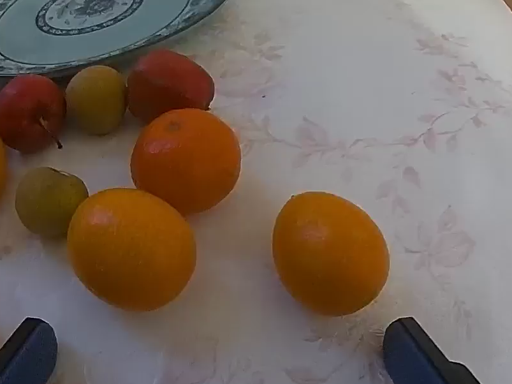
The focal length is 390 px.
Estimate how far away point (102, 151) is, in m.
0.15
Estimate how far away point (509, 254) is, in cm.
12.5
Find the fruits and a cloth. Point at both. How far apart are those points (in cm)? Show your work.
Fruits: at (131, 250), depth ≈ 9.9 cm
Cloth: at (348, 100), depth ≈ 16.9 cm
Gap in the image plane ≈ 10.1 cm
Depth gap = 16.9 - 9.9 = 7.0 cm
Straight-line distance = √(gap in the image plane² + depth gap²) = √(10.1² + 7.0²) = 12.3 cm
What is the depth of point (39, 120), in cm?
13.8
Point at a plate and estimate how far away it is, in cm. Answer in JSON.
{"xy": [93, 1], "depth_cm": 21.3}
